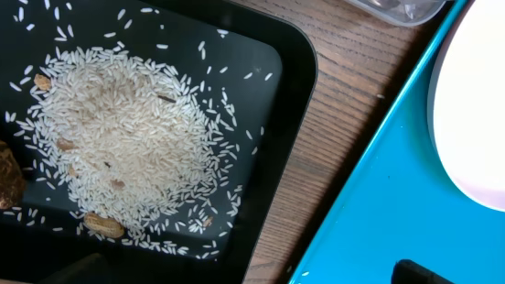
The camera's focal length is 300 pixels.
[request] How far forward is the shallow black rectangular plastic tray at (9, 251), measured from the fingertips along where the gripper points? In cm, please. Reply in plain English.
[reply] Roughly 8.2 centimetres.
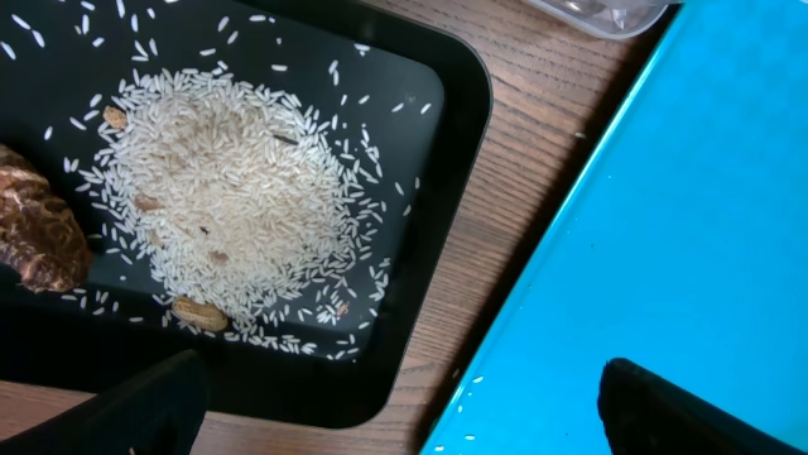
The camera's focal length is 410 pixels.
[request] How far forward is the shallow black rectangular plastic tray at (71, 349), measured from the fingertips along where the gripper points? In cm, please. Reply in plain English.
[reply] Roughly 8.2 centimetres.
